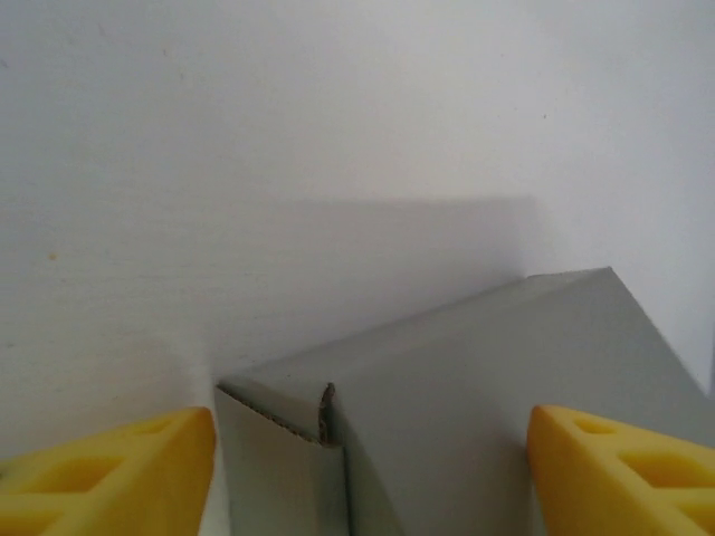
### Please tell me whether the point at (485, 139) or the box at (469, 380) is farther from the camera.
the point at (485, 139)

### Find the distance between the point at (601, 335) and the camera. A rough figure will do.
14 cm

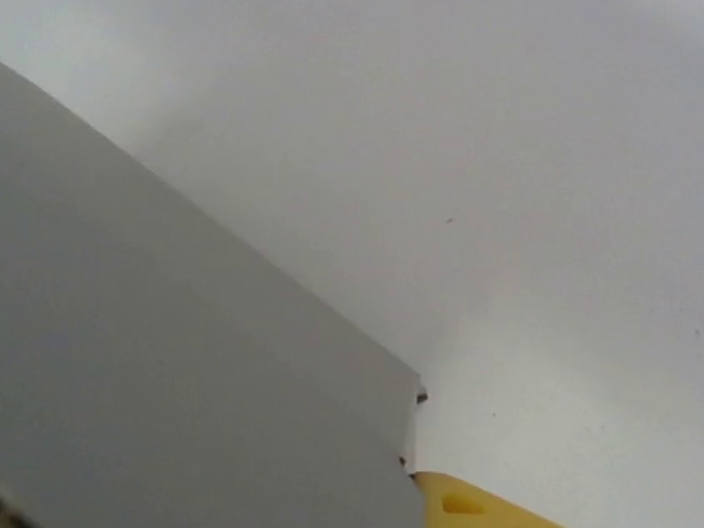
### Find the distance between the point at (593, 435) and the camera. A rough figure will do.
22 cm

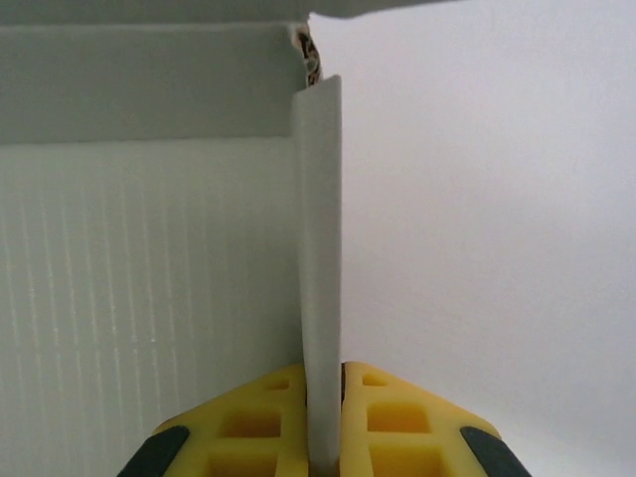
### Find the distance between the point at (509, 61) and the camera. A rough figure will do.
16 cm

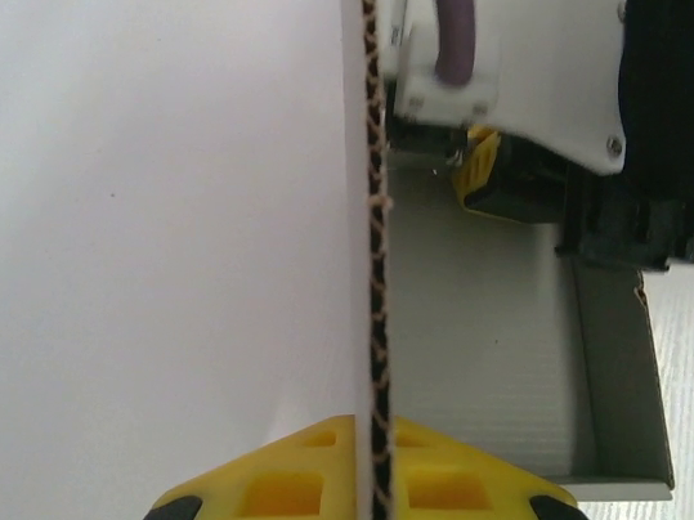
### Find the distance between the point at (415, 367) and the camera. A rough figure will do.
22 cm

